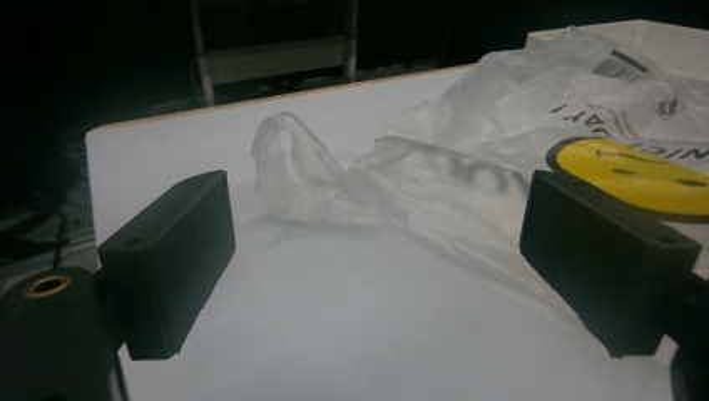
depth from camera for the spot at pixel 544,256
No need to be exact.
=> 9 centimeters.
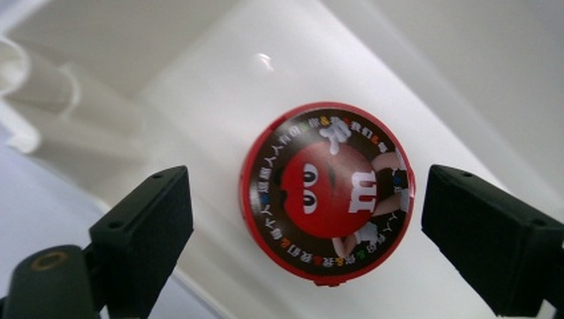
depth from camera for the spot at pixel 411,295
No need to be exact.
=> 18 centimeters.
